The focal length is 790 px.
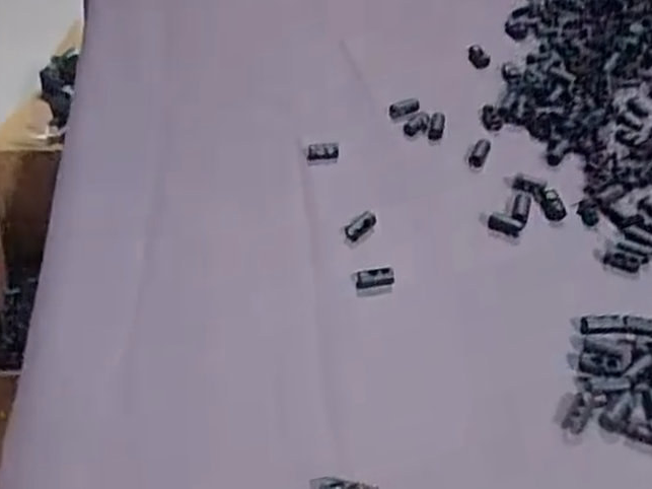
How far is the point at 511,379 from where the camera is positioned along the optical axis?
559 millimetres

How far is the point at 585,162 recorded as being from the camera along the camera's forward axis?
48.2cm

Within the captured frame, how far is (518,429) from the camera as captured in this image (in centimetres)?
57.6

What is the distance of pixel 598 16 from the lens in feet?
1.931

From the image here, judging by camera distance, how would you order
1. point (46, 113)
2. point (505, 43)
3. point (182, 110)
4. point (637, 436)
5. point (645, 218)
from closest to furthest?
1. point (637, 436)
2. point (645, 218)
3. point (505, 43)
4. point (182, 110)
5. point (46, 113)

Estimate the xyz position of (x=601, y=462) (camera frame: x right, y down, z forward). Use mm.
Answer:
(200, 158, 581)

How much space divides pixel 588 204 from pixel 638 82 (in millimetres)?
132

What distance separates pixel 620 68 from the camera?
1.787 ft

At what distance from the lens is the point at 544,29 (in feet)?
1.947

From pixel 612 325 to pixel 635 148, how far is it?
14.9 cm

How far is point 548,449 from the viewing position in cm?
58.1

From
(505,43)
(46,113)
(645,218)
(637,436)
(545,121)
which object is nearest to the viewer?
(637,436)

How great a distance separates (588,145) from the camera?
0.492 meters

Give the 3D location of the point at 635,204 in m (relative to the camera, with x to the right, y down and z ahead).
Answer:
(0.177, -0.023, 0.459)

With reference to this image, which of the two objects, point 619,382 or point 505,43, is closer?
point 619,382

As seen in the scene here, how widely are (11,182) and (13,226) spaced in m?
0.064

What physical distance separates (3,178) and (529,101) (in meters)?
0.711

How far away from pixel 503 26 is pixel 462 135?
0.478 feet

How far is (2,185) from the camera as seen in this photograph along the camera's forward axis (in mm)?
986

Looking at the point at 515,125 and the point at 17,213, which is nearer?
the point at 515,125

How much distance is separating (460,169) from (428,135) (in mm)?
34

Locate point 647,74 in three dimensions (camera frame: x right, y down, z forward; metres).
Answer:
(0.218, -0.115, 0.545)

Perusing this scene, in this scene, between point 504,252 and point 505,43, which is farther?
point 505,43
